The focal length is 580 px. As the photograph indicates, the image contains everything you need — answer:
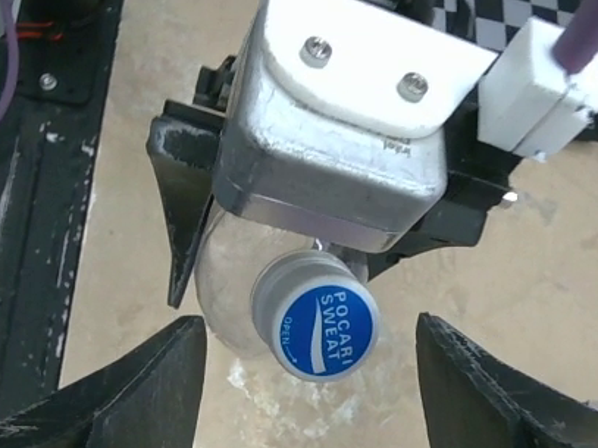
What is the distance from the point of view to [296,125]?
0.341 feet

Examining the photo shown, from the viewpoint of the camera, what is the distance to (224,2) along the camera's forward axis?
23.01 inches

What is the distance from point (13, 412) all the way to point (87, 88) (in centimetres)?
27.6

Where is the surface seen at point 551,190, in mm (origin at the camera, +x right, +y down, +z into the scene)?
(272, -36, 616)

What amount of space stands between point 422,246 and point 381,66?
100 mm

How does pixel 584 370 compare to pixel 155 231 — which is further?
pixel 584 370

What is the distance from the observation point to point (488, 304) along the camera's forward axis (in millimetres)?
559

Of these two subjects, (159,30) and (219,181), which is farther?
(159,30)

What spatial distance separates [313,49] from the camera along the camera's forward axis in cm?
10.7

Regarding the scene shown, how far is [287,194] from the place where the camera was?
4.46 inches

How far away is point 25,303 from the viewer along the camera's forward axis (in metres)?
0.458

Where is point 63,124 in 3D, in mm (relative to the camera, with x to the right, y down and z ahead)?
(-203, -86, 508)

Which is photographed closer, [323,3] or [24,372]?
[323,3]

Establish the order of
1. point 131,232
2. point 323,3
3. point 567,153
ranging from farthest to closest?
point 567,153 → point 131,232 → point 323,3

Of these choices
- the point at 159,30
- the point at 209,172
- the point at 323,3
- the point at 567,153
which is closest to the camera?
the point at 323,3

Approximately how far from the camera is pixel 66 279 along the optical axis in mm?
473

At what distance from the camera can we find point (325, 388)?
0.499 m

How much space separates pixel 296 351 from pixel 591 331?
1.759 feet

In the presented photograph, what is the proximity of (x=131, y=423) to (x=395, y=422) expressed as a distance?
0.459 meters

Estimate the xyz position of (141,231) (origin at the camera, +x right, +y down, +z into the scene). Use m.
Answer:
(-0.135, 0.007, 0.500)

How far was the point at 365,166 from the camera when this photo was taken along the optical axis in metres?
0.105

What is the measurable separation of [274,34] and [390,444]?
46.0 cm
